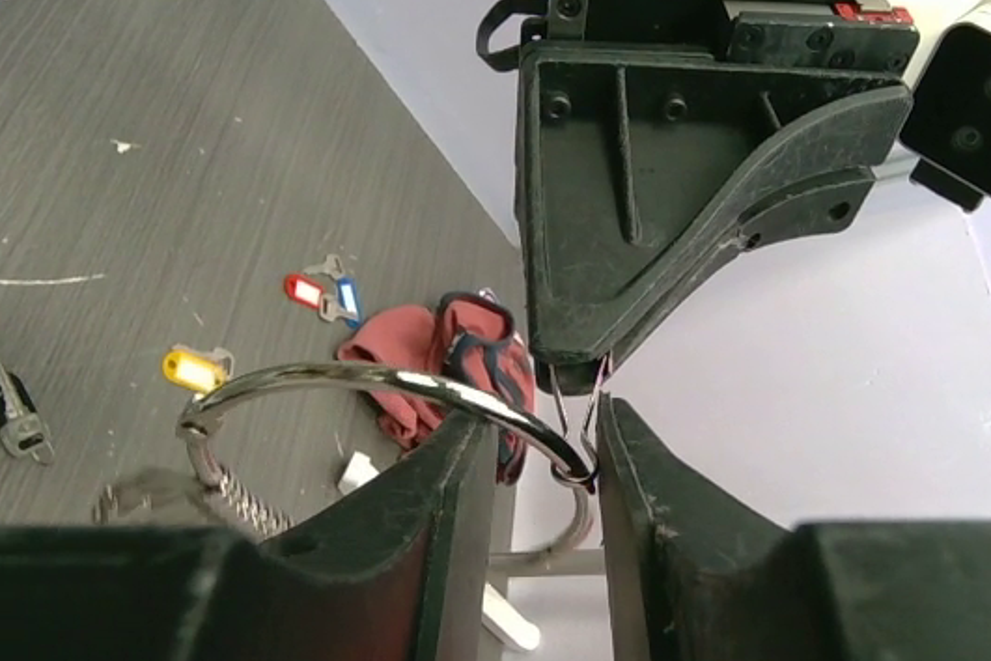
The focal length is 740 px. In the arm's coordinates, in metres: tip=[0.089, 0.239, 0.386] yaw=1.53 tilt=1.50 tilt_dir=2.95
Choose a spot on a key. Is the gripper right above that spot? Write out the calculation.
Key: pixel (25, 435)
Spot straight below the gripper: (544, 411)
Error right in the image ≈ 0.103 m, ignoring height (the point only appears left of the landing spot because of the viewpoint)
Error up in the image ≈ 0.090 m, ignoring height (the point only appears below the landing spot because of the viewpoint)
Image right, in the arm's axes = (cos(yaw), sin(yaw)) = (cos(1.53), sin(1.53)) = (0.041, 0.999)
Image up, in the arm's axes = (-sin(yaw), cos(yaw)) = (-0.999, 0.041)
Move = error right * image right + error up * image up = 0.103 * (0.041, 0.999) + 0.090 * (-0.999, 0.041) = (-0.086, 0.107) m
New position = tip + move = (0.089, 0.239) + (-0.086, 0.107) = (0.003, 0.346) m
Distance to move = sqrt((-0.086)^2 + 0.107^2) = 0.137 m
Lined up (within 0.02 m)? 0.137 >= 0.02, so no
